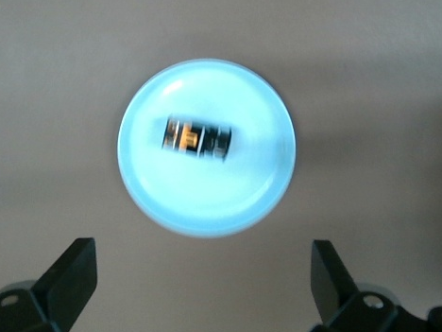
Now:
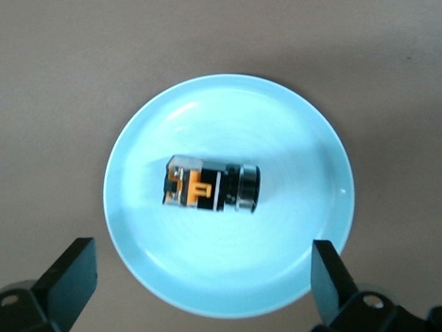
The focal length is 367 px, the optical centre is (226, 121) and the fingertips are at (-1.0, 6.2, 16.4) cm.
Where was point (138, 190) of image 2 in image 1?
[144, 137]
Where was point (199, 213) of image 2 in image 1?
[187, 157]
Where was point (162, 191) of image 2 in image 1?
[162, 139]
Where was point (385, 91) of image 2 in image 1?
[326, 87]
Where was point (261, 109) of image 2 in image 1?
[237, 88]
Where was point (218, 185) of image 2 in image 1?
[201, 138]
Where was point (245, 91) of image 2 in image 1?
[228, 74]
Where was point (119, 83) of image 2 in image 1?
[137, 58]
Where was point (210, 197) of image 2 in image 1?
[195, 146]
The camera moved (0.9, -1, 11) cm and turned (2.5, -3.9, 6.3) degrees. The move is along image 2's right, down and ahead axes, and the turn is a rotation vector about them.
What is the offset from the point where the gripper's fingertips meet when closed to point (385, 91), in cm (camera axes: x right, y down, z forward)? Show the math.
Match in image 1: (326, 87)
Lens distortion: small
With the camera's turn undone = (326, 87) rotated by (-2.5, 3.9, -6.3) degrees = (349, 90)
Disparity in x = 349 - 385 = -36 px
Pixels from centre = 349 - 226 = 123 px
Depth = (focal length * move right - pixels from centre * move ahead) / disparity = (367 * 0.9 - 123 * 11) / (-36) = (330.3 - 1353) / (-36) = -1022.7 / (-36) = 28.4 cm
Right of the camera = (x - centre x) * depth / focal length = (385 - 226) * 28.4 / 367 = 12.3 cm
Down from the camera = (y - centre y) * depth / focal length = (91 - 121) * 28.4 / 367 = -2.3 cm
Offset = (right, down, depth) - fingertips = (12.3, -2.3, 28.4) - (-1.0, 6.2, 16.4) = (13.3, -8.5, 12.0) cm
Between the fingers? no
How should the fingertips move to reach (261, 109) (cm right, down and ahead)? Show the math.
Match in image 1: (237, 88)
Lens distortion: small
With the camera's turn undone = (237, 88) rotated by (-2.5, 3.9, -6.3) degrees = (259, 102)
Disparity in y = 102 - 109 = -7 px, too small to triangulate
Depth ≈ 27.0 cm
Right of the camera = (x - centre x) * depth / focal length = (261 - 226) * 27.0 / 367 = 2.6 cm
Down from the camera = (y - centre y) * depth / focal length = (109 - 121) * 27.0 / 367 = -0.9 cm
Offset = (right, down, depth) - fingertips = (2.6, -0.9, 27.0) - (-1.0, 6.2, 16.4) = (3.6, -7.1, 10.6) cm
Between the fingers? no
